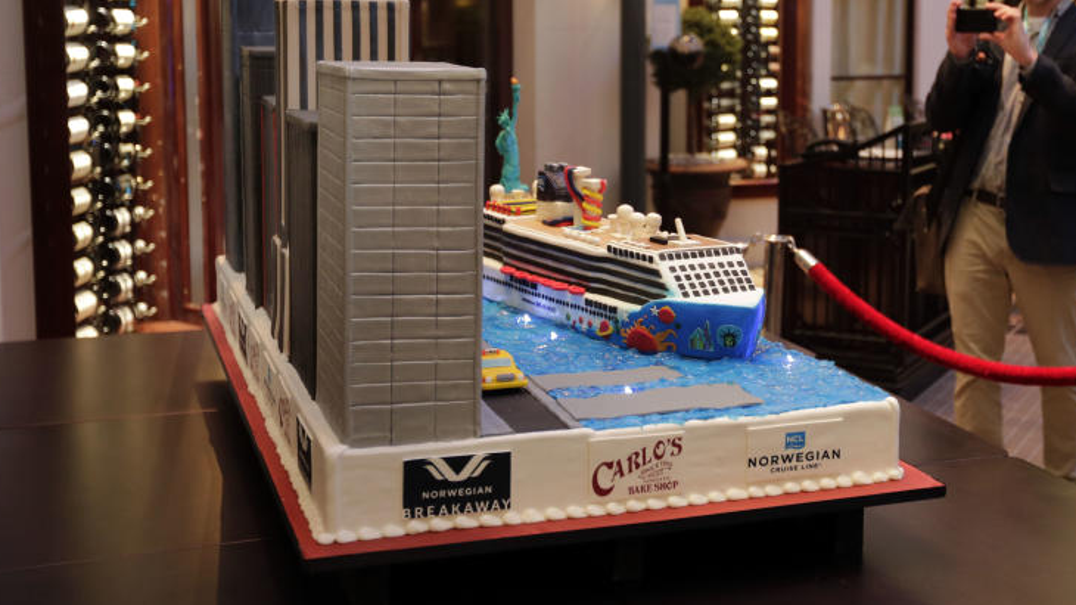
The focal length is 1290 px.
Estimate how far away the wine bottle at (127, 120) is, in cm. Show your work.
Edge pixels: (100, 114), (148, 124)
Actual span ~ 17.6 cm
Apparent span = sqrt((148 - 100)**2 + (124 - 114)**2) = 49 px
Distance from the camera = focal length * actual span / apparent span = 1290 * 17.6 / 49 = 463.3 cm
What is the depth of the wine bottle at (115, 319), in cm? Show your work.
Edge pixels: (97, 320), (138, 320)
Actual span ~ 14.6 cm
Apparent span = 138 - 97 = 41 px
Distance from the camera = focal length * actual span / apparent span = 1290 * 14.6 / 41 = 459.4 cm
